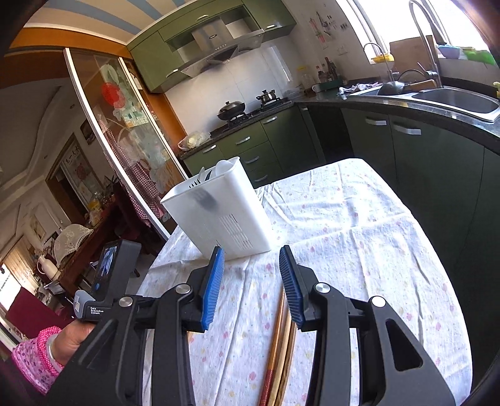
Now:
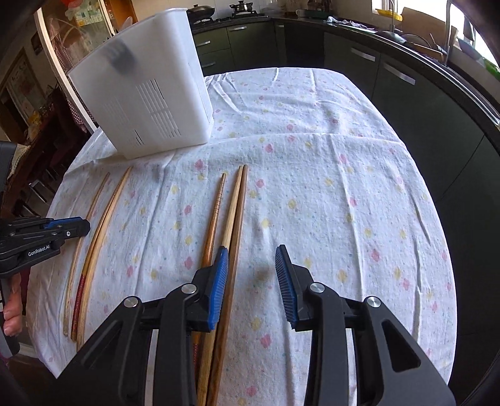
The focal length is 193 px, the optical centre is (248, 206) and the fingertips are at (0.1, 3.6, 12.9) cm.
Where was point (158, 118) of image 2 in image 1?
[237, 237]
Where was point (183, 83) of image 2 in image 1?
[249, 215]
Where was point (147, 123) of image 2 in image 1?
[228, 240]
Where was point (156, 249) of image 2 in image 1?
[245, 320]
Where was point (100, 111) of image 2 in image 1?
[190, 230]
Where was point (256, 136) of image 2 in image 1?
[303, 242]
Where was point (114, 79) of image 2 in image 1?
[201, 212]
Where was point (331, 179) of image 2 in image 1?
[353, 261]
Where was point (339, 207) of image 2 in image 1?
[358, 279]
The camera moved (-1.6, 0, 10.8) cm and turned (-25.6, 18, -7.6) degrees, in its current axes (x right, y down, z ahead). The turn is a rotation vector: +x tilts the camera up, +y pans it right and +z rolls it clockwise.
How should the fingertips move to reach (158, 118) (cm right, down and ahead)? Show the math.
Match in image 1: (237, 237)
Lens distortion: too large to triangulate
Depth by eye ≈ 17.6 cm
Right of the camera ≈ -9.7 cm
Down from the camera ≈ -9.5 cm
Offset = (right, down, depth) − fingertips = (-9.7, -9.5, 17.6) − (0.1, 3.6, 12.9) = (-9.8, -13.1, 4.7) cm
Would the fingertips close on that exact spot? no
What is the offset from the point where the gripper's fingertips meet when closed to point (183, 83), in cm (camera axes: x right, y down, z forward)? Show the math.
Match in image 1: (249, 215)
Lens distortion: too large to triangulate
Depth by eye ≈ 14.5 cm
Right of the camera ≈ -6.0 cm
Down from the camera ≈ -11.3 cm
Offset = (right, down, depth) − fingertips = (-6.0, -11.3, 14.5) − (0.1, 3.6, 12.9) = (-6.1, -14.9, 1.6) cm
Would the fingertips close on that exact spot? no
